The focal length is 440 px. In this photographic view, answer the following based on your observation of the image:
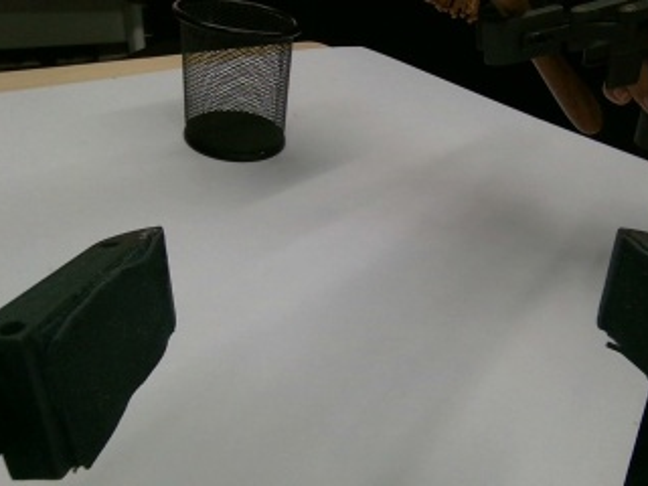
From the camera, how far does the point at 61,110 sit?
0.374m

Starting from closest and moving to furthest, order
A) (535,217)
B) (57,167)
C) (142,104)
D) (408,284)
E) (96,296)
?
1. (96,296)
2. (408,284)
3. (57,167)
4. (535,217)
5. (142,104)

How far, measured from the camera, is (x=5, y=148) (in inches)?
12.54

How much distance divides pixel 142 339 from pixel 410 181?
31.7 cm

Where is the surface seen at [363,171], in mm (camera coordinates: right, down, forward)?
(34, -61, 372)

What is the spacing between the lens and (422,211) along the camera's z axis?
13.25 inches

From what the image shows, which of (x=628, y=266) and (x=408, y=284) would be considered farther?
(x=408, y=284)

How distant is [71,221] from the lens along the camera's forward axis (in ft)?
0.884

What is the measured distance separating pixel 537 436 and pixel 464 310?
0.079 metres

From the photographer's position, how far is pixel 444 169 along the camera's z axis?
0.398 meters

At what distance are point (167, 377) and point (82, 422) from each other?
5.54 inches

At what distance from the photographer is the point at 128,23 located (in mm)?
1676

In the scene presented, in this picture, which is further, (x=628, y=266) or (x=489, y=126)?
(x=489, y=126)

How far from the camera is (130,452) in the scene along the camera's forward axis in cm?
17.2

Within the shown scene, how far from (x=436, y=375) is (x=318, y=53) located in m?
0.525

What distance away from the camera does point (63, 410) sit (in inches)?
2.47

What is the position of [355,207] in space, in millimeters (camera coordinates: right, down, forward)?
(24, -26, 326)
